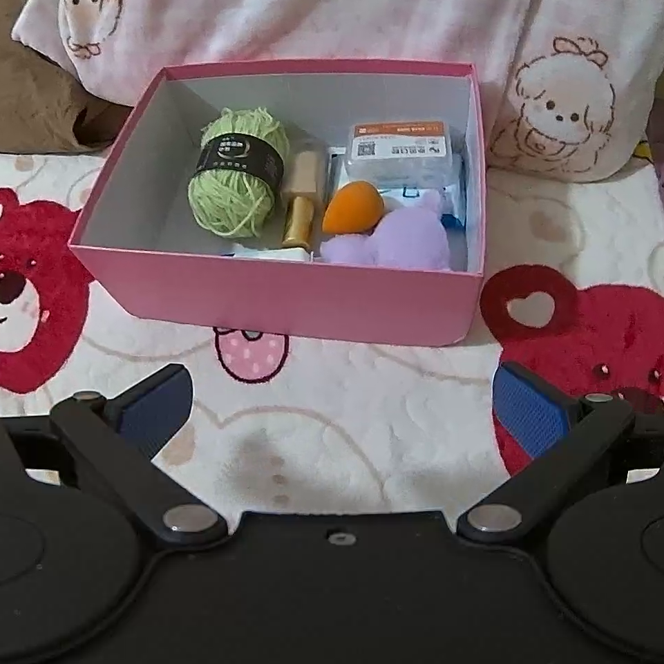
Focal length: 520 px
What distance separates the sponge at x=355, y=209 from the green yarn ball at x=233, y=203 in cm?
about 9.5 cm
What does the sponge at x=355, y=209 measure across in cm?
about 4.6 cm
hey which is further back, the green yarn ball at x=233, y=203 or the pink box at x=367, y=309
the green yarn ball
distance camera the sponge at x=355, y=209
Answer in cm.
about 40.1 cm
